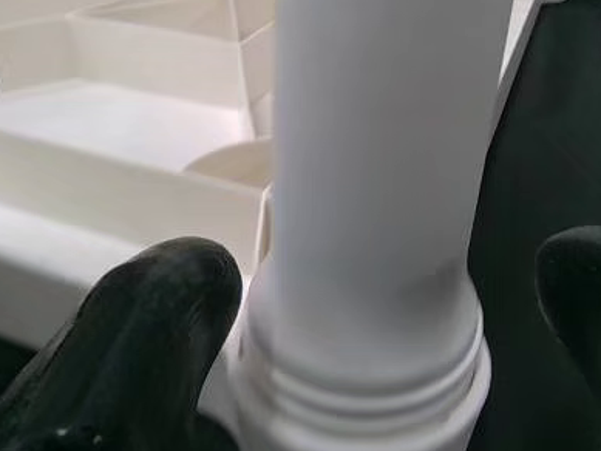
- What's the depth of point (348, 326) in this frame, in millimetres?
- I'd say 111 millimetres.
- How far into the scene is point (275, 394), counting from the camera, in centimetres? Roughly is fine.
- About 12 centimetres.
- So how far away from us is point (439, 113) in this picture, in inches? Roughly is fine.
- The camera is 4 inches from point (439, 113).
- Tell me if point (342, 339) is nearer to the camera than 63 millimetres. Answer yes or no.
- No.
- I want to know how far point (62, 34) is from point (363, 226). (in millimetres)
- Close to 281 millimetres.
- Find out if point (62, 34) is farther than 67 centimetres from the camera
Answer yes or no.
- No.
